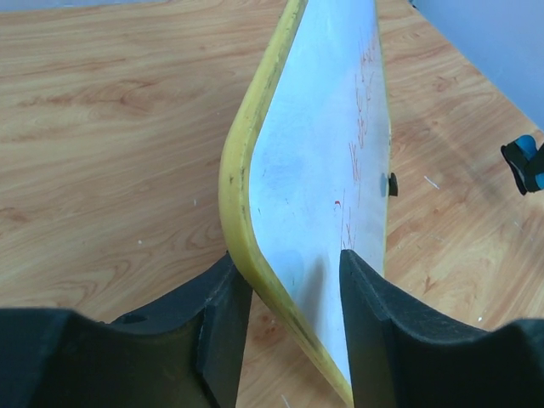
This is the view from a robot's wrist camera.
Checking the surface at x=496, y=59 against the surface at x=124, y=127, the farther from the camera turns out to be the surface at x=496, y=59.
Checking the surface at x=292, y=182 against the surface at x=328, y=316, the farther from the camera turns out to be the surface at x=328, y=316.
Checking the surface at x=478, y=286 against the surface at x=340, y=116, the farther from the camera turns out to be the surface at x=478, y=286.
